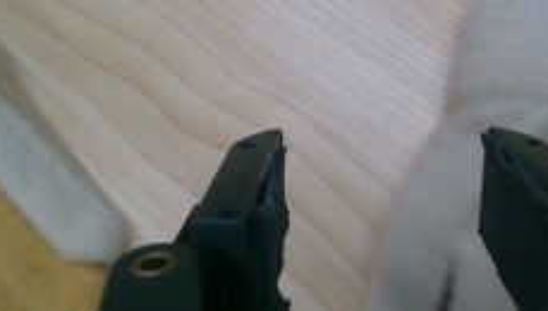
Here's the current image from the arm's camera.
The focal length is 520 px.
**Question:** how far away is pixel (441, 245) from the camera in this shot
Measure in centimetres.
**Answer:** Roughly 15 centimetres.

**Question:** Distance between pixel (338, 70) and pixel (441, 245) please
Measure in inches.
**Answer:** My estimate is 3 inches.

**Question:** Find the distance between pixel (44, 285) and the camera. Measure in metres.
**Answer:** About 0.17 metres.

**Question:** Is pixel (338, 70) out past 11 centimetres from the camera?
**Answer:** yes

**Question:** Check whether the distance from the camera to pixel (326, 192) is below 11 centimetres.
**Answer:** no

